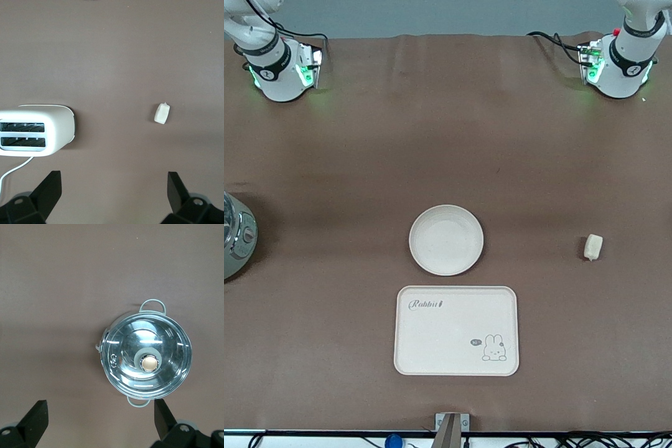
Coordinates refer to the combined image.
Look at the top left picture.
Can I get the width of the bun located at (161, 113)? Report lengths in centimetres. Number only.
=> 3.9
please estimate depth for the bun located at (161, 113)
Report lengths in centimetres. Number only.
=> 58.6
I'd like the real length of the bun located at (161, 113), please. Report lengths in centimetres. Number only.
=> 6.8
